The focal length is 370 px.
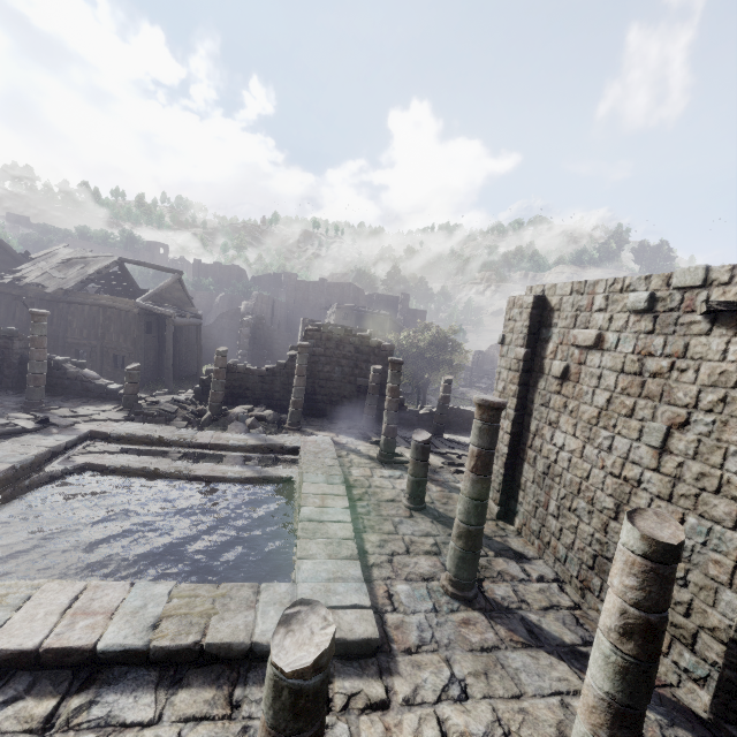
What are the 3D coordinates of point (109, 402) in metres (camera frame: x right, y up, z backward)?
(-12.18, -1.60, -17.36)

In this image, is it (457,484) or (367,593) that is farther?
(457,484)

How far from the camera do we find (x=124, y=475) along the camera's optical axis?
10.9m

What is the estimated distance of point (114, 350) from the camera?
2436 cm

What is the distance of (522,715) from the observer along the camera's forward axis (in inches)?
197

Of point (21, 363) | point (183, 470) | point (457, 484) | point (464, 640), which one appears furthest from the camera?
point (21, 363)

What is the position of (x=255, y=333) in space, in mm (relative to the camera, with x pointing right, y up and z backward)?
(-10485, 3247, -34062)

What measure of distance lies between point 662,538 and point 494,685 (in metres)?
3.64

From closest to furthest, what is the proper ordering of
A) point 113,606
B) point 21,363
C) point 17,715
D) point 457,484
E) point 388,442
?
point 17,715 < point 113,606 < point 457,484 < point 388,442 < point 21,363

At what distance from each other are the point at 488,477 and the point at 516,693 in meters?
3.16

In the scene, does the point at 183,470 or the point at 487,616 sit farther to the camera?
the point at 183,470

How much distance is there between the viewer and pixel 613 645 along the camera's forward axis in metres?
3.84

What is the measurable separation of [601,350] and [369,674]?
7595 millimetres

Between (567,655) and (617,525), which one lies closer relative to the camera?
(567,655)

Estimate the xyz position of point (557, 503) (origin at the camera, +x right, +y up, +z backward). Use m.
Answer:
(4.55, -3.25, -8.85)

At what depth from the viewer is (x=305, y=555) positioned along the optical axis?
731cm

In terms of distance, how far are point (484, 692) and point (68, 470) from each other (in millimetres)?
11709

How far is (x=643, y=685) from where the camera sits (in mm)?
3672

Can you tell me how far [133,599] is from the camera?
5.57 meters

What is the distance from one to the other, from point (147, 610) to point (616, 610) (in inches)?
241

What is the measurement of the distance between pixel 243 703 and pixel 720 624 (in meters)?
6.86

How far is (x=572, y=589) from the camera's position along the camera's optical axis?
8.16 m

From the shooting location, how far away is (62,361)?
56.3 ft
